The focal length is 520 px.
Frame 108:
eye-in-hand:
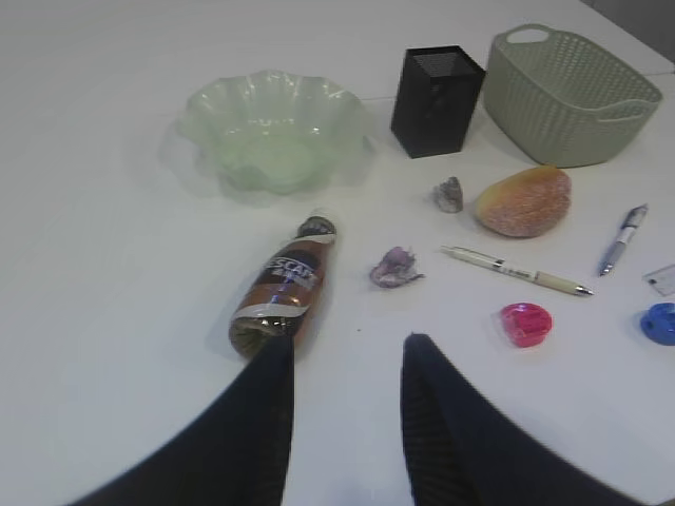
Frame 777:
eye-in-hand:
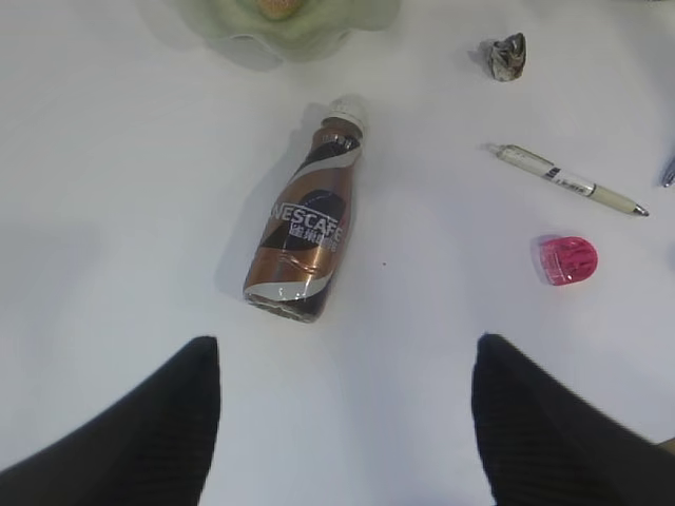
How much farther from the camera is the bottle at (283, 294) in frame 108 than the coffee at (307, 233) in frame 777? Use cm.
5.7 cm
